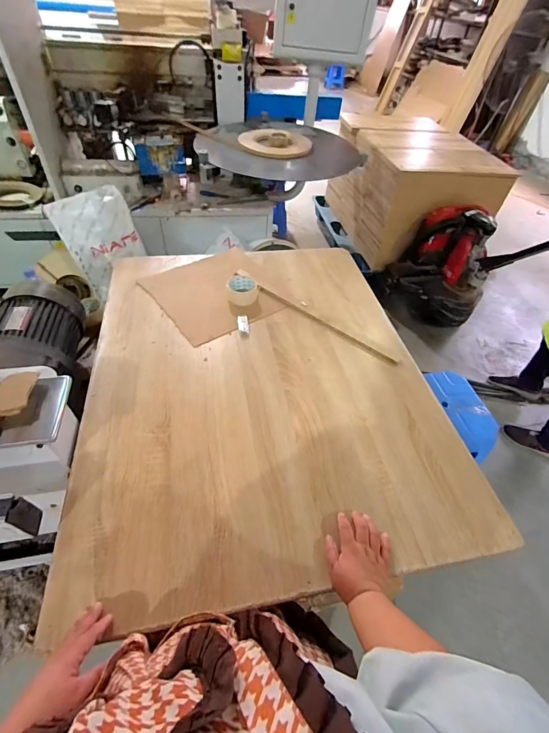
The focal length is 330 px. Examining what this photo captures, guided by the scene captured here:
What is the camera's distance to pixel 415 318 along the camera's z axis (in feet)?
6.916

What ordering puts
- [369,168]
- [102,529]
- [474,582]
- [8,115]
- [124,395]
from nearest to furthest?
[102,529]
[124,395]
[474,582]
[8,115]
[369,168]

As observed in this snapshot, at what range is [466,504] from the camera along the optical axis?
633mm

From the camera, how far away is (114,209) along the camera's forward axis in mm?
1561

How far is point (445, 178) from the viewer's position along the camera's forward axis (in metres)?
1.880

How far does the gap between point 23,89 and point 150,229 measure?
2.340 feet

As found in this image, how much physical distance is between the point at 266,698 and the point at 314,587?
1.151ft

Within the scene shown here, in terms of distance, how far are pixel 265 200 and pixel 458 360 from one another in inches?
59.41

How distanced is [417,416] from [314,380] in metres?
0.248

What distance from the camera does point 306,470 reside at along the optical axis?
0.655m

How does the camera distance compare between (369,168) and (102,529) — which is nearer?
(102,529)

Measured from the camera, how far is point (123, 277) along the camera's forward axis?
1029 millimetres

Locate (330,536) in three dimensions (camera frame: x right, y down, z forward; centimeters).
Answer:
(9.6, 29.2, 57.0)

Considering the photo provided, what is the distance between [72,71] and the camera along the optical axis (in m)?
1.668

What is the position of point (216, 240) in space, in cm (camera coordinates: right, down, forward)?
(-33.5, -72.5, 190.7)

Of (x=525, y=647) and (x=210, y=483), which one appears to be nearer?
(x=210, y=483)

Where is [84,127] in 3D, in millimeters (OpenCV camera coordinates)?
(-1039, -1302, 1814)

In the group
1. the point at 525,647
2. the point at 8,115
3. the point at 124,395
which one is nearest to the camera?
the point at 124,395

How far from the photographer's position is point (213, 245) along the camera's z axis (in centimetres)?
192.4

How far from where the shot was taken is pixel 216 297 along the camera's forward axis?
0.970 meters

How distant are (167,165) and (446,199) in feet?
5.226

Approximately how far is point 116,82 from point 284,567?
2.375m

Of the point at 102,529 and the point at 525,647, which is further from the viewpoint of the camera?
the point at 525,647
